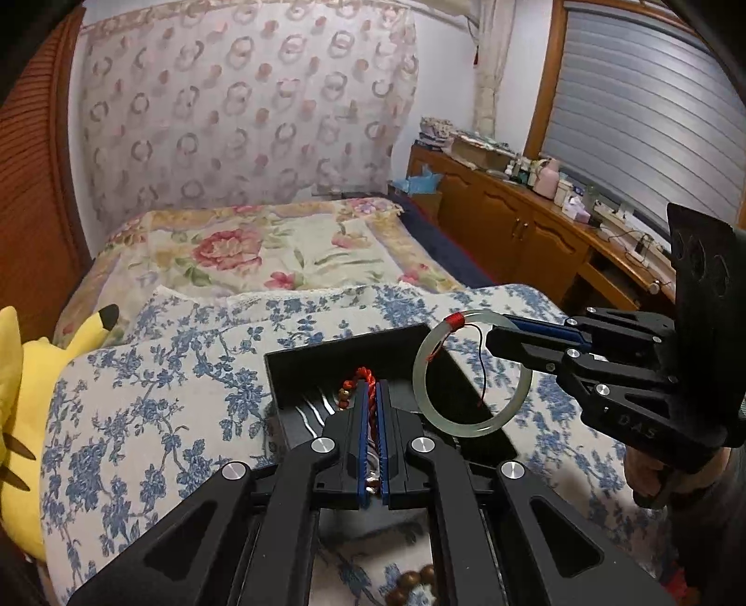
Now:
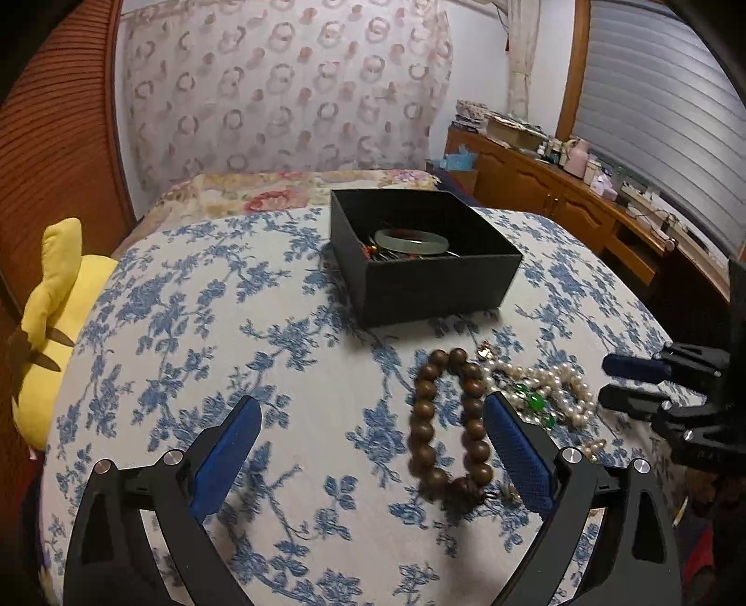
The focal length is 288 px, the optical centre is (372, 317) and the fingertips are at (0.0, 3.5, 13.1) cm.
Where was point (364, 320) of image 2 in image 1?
[327, 538]
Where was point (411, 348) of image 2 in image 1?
[381, 564]
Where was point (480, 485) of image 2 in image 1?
out of view
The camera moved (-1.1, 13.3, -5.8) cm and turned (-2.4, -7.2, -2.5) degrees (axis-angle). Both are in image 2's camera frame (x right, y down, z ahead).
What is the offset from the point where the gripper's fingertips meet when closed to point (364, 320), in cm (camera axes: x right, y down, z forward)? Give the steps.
In image 1: (327, 538)
Lens distortion: too large to triangulate
Depth ≈ 19.9 cm
Right of the camera = (x − centre x) × depth / focal length = (364 − 372) × 19.9 / 288 = -0.6 cm
Down from the camera = (y − centre y) × depth / focal length = (320 − 317) × 19.9 / 288 = 0.2 cm
Offset = (right, down, depth) − fingertips = (-0.6, 0.2, 19.9) − (0.0, 3.5, 13.1) = (-0.6, -3.3, 6.8) cm
Between the fingers? no
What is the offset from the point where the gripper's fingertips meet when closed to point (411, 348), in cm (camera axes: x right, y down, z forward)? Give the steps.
In image 1: (381, 564)
Lens distortion: too large to triangulate
Depth ≈ 19.8 cm
Right of the camera = (x − centre x) × depth / focal length = (411 − 372) × 19.8 / 288 = 2.7 cm
Down from the camera = (y − centre y) × depth / focal length = (348 − 317) × 19.8 / 288 = 2.1 cm
Offset = (right, down, depth) − fingertips = (2.7, 2.1, 19.8) − (0.0, 3.5, 13.1) = (2.7, -1.4, 6.7) cm
Between the fingers? no
